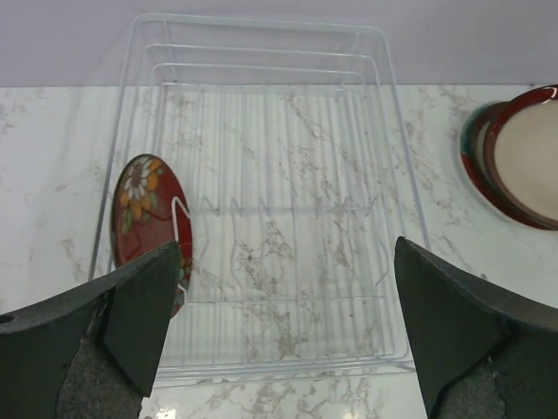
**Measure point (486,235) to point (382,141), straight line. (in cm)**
approx. 19.2 cm

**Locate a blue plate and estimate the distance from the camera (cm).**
not in frame

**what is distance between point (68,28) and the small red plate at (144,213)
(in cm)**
approx. 26.1 cm

